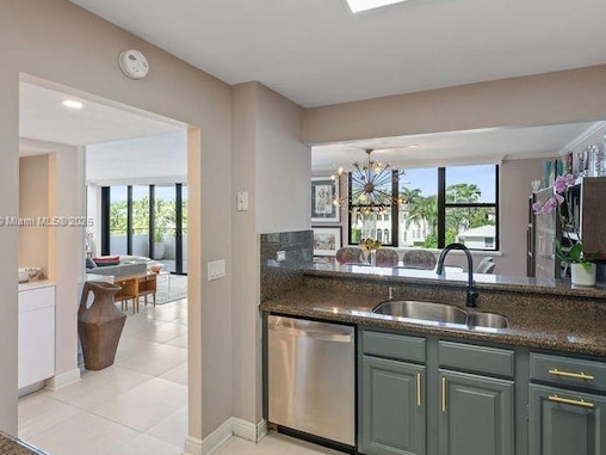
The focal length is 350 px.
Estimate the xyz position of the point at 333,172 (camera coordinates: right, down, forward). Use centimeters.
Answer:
(63, -111, 701)

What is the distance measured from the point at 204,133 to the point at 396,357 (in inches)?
71.2

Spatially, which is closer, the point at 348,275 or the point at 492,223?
the point at 348,275

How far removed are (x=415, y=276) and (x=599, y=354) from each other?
3.82ft

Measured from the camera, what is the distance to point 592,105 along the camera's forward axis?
1.99 metres

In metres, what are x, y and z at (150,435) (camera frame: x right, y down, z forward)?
(-1.05, 1.43, 2.49)

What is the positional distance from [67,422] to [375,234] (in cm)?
530

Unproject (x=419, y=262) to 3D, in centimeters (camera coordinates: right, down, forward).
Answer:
(149, 44, 438)

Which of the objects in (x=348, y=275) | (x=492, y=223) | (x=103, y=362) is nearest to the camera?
(x=348, y=275)

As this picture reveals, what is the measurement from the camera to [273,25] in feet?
5.47

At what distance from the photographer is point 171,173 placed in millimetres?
7607

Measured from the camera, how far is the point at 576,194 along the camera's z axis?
238 centimetres

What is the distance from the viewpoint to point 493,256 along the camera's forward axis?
5.59 meters

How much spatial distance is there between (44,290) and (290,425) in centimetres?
236

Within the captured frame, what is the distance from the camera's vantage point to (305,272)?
2.92 metres

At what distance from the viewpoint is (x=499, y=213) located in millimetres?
5565

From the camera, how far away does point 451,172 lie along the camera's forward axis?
598cm

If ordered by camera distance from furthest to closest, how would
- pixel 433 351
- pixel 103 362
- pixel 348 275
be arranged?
pixel 103 362 → pixel 348 275 → pixel 433 351

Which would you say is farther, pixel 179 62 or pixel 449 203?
pixel 449 203

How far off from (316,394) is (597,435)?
1.45m

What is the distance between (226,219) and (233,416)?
138cm

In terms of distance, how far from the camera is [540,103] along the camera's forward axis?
2111mm

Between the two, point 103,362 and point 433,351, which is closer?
point 433,351
